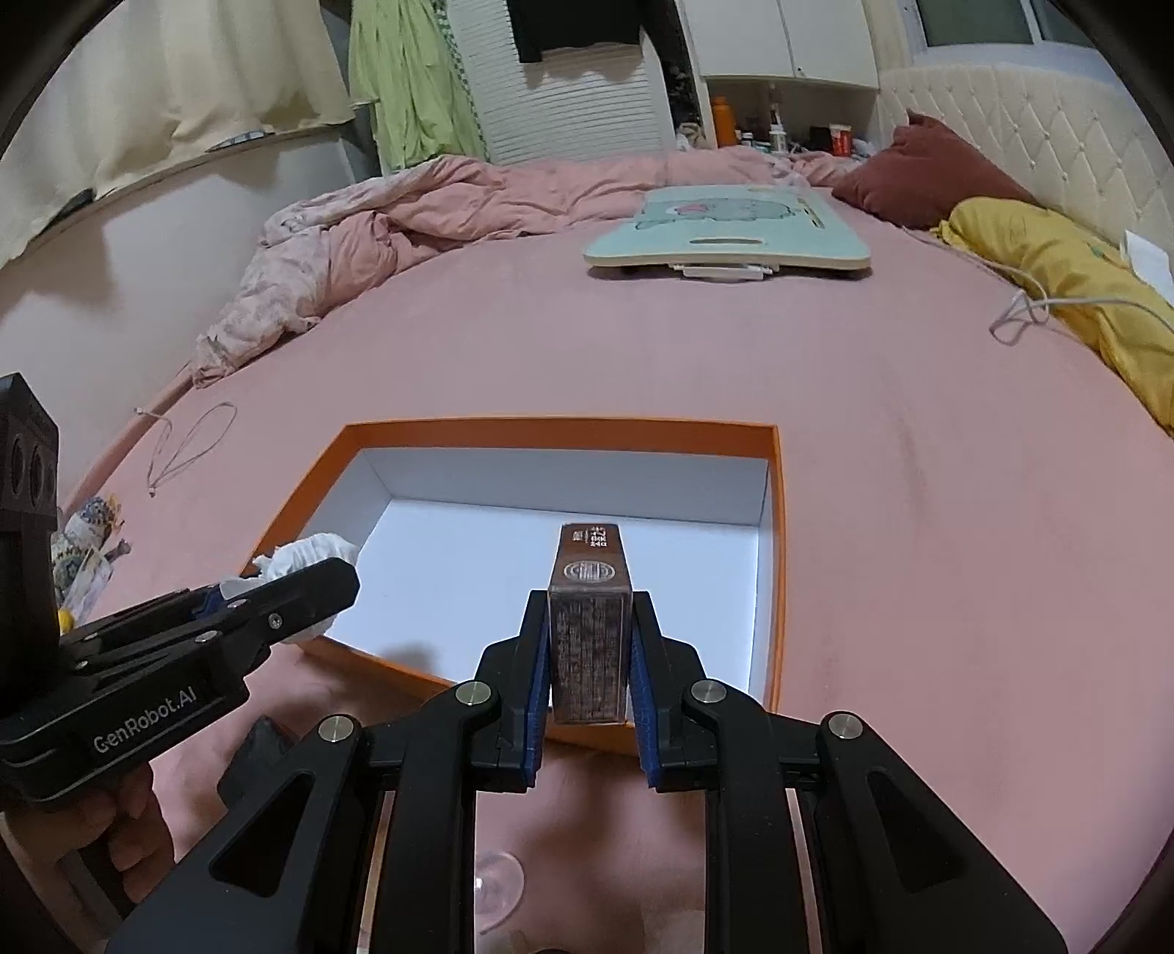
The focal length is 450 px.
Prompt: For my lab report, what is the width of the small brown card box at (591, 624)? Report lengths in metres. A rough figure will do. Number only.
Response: 0.02

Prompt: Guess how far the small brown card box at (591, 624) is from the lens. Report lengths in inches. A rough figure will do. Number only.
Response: 4

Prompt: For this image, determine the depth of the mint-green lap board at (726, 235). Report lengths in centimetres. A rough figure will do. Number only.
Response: 51

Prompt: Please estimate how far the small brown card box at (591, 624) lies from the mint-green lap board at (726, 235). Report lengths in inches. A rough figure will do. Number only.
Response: 23

